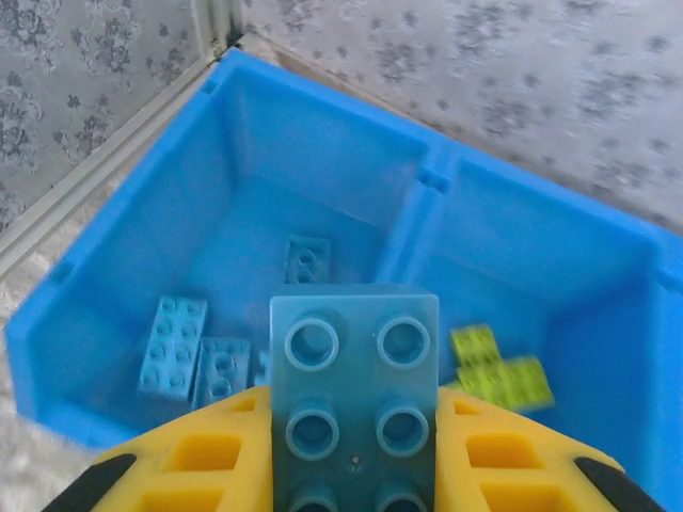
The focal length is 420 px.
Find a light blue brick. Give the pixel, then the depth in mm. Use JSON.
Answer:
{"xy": [354, 395], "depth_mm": 72}

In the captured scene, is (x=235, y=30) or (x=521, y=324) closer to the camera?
(x=521, y=324)

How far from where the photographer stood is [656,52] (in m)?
0.293

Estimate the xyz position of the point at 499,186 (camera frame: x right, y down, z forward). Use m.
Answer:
(0.096, -0.044, 0.263)

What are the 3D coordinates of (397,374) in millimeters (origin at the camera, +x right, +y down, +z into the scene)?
(9, 20, 72)

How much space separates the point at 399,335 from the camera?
72 mm

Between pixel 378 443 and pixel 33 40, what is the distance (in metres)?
0.377

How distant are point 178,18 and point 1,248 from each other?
0.269m

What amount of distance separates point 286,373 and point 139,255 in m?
0.207

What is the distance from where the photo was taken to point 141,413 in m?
0.268

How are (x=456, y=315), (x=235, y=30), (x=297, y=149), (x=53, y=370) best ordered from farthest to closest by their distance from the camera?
(x=235, y=30) > (x=456, y=315) > (x=297, y=149) > (x=53, y=370)

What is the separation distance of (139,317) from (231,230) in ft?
0.317

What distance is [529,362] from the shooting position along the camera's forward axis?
299 millimetres

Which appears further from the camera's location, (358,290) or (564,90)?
(564,90)

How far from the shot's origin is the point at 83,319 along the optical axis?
21.6 centimetres

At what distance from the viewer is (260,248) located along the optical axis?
1.087ft

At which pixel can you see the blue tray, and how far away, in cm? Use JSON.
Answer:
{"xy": [319, 139], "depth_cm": 29.0}

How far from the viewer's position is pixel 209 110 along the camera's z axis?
0.253 metres

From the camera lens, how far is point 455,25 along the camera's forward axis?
1.138 ft
